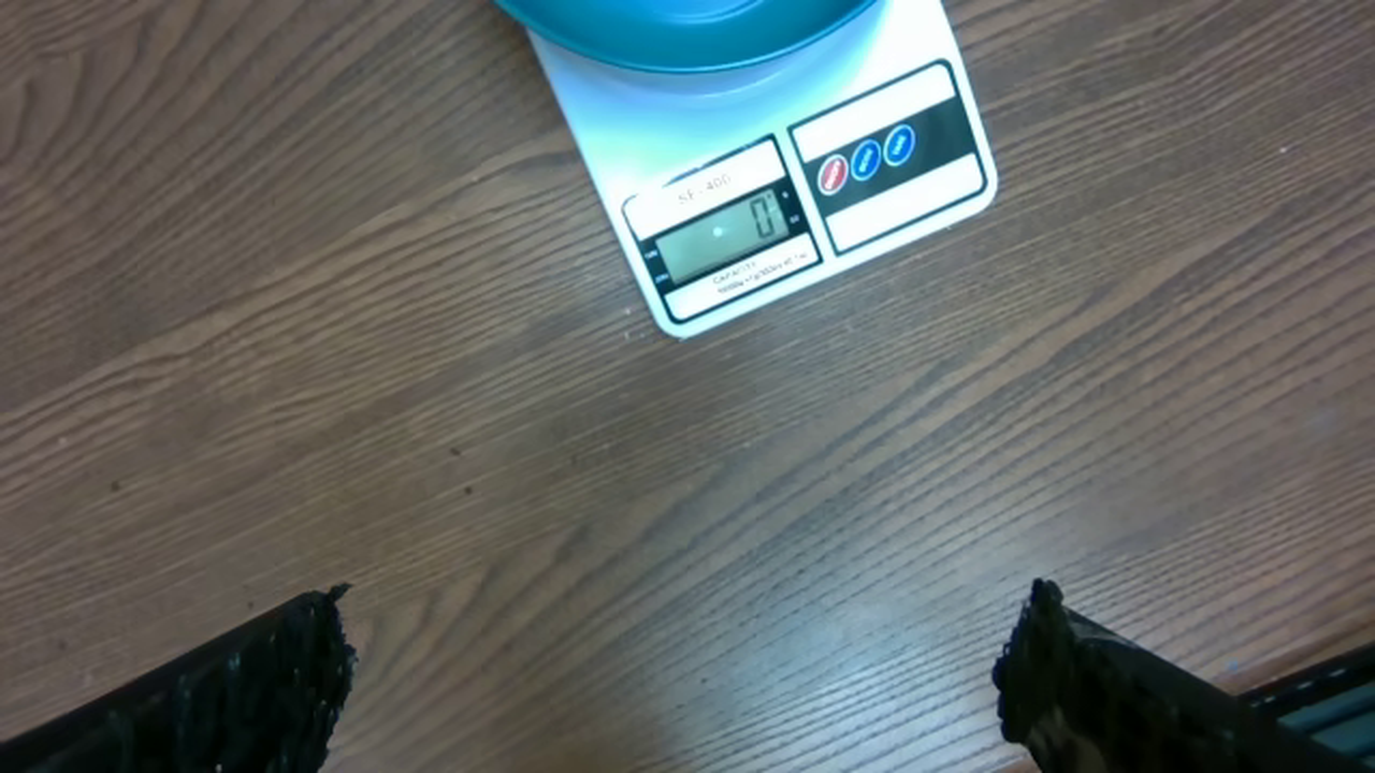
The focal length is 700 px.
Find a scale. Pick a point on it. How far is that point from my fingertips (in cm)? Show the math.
Where the fingertips would meet: at (683, 635), depth ~ 9.5 cm
Scale: at (780, 168), depth ~ 28.1 cm
Ahead = object depth - fingertip depth = 28.1 - 9.5 = 18.6 cm
Right of the fingertips ~ 3.8 cm
Down from the fingertips ~ -12.2 cm
Total distance = sqrt(ahead**2 + right**2 + down**2) = sqrt(18.6**2 + 3.8**2 + (-12.2)**2) = 22.6 cm
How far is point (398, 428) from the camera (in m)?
0.319
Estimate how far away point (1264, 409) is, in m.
0.307
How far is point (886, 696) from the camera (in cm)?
32.9
